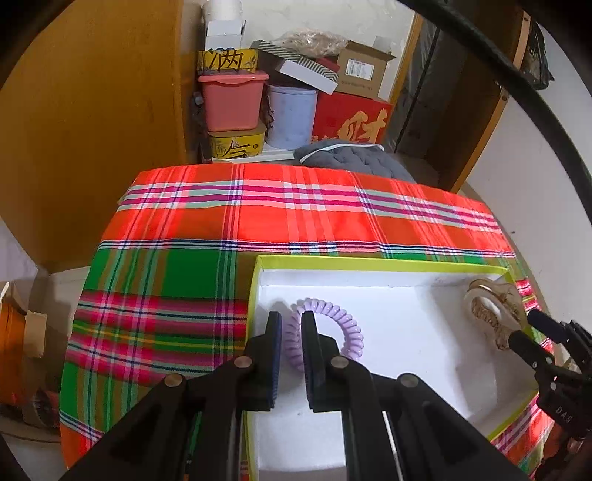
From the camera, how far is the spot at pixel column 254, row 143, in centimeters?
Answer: ~71.7 cm
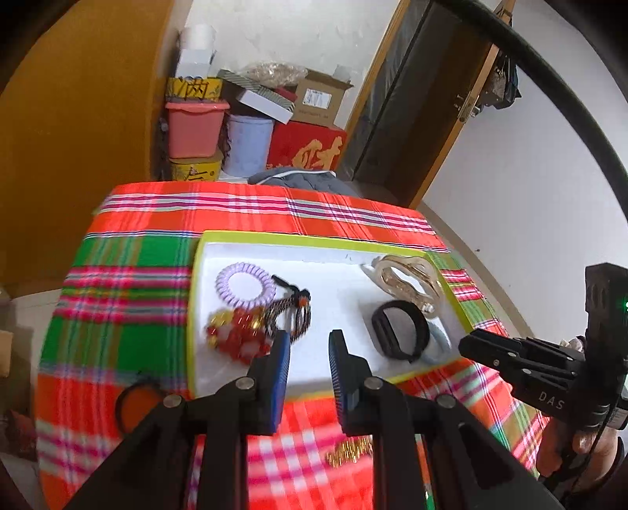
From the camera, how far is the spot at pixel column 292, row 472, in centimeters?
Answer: ~12.2 cm
